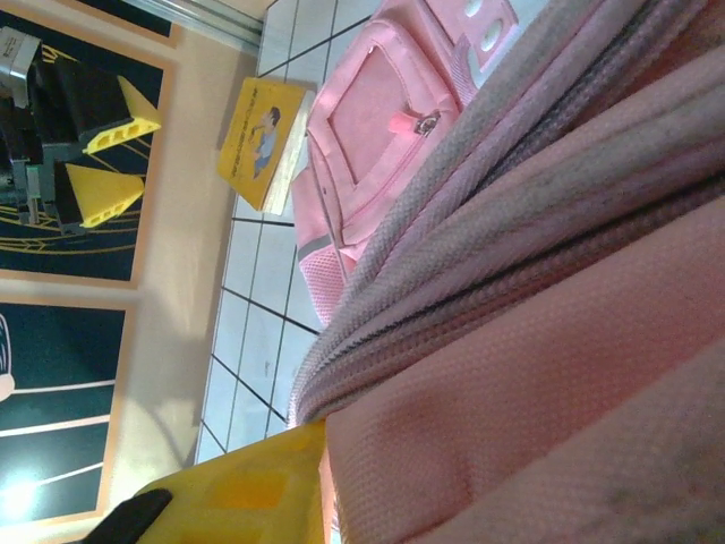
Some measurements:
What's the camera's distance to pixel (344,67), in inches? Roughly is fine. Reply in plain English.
The estimated depth of pixel (344,67) from the camera is 13 inches.
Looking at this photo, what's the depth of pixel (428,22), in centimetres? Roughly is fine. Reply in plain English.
Pixel (428,22) lies at roughly 27 centimetres from the camera.
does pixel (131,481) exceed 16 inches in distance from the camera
yep
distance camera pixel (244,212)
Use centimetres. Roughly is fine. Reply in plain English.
From the lens, pixel (244,212) is about 61 centimetres away.
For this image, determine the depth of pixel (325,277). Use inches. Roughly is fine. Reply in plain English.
The distance from the camera to pixel (325,277) is 13 inches.
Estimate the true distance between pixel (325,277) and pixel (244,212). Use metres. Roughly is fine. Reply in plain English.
The segment joining pixel (325,277) and pixel (244,212) has a length of 0.31 metres.
